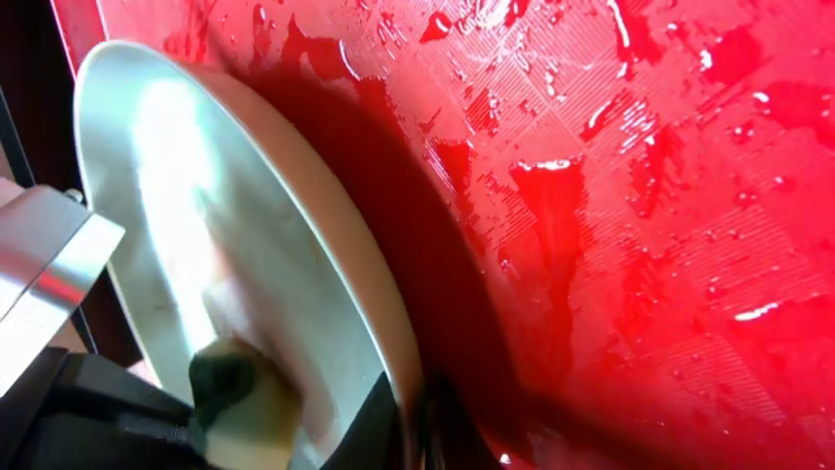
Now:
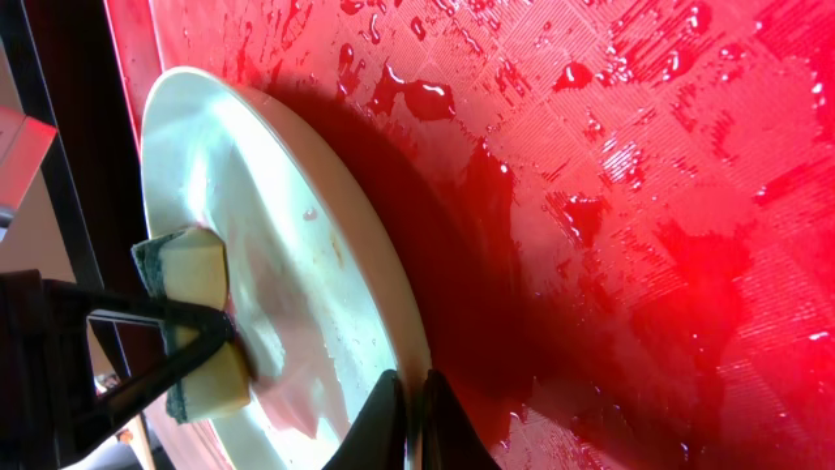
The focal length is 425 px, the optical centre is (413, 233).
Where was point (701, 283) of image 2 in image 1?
[548, 220]
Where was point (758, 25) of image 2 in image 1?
out of view
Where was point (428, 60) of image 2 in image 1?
[323, 16]
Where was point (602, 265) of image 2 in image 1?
[473, 208]
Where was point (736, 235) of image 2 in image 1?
[570, 171]
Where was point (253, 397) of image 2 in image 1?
hidden
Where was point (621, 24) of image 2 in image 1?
out of view
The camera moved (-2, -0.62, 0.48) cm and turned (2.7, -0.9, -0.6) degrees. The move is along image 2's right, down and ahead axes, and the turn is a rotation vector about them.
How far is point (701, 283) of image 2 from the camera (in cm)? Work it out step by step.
In image 1: (548, 220)
Lens distortion: small
With the camera's turn undone = (548, 220) rotated by (-2.7, 0.9, 0.6) degrees = (555, 241)
Shift in x = 555 - 701 = -146 px
Pixels from centre = 555 - 413 = 142 px
Depth = (focal length * move right - pixels from centre * move ahead) / shift = (425 * (-2) - 142 * 0.48) / (-146) = (-850 - 68.16) / (-146) = -918.16 / (-146) = 6.3 cm
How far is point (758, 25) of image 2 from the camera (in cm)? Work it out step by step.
In image 1: out of view, so can't triangulate
Estimated depth ~ 5.1 cm
